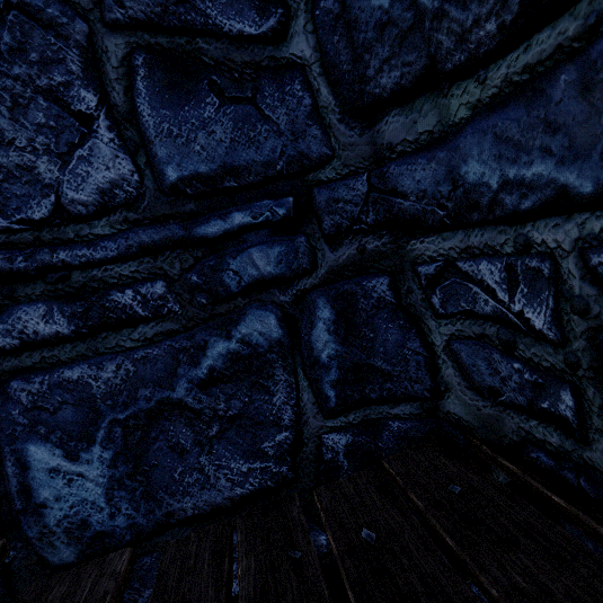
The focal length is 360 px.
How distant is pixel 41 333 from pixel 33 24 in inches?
42.6

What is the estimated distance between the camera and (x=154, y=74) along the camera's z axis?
142 centimetres

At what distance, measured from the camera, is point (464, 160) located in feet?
3.69

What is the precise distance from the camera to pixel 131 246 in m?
1.43

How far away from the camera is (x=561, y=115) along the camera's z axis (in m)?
0.78

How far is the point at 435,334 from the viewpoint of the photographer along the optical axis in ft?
4.71

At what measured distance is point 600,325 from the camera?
812 millimetres

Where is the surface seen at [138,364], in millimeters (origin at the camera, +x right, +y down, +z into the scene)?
(-635, 249, 1450)

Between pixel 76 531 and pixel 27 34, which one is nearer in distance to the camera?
pixel 27 34

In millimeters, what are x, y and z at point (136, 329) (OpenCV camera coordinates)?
(-635, 112, 1444)

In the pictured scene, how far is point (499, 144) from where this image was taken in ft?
3.20

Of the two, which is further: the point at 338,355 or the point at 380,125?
the point at 338,355

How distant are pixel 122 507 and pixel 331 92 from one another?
1.85 m

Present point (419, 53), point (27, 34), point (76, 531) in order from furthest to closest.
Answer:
point (76, 531)
point (27, 34)
point (419, 53)

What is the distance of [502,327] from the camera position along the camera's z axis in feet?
3.78

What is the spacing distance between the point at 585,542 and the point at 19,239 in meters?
2.13

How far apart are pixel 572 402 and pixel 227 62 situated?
1677 mm

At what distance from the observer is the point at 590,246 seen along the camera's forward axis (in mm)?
790

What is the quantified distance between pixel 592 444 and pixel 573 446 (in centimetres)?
7

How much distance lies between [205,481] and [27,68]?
1.67m

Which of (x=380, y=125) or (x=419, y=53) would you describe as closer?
(x=419, y=53)

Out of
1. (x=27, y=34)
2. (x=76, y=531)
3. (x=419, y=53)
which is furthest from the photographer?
(x=76, y=531)

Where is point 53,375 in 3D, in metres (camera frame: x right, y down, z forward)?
(-0.92, 0.28, 1.40)
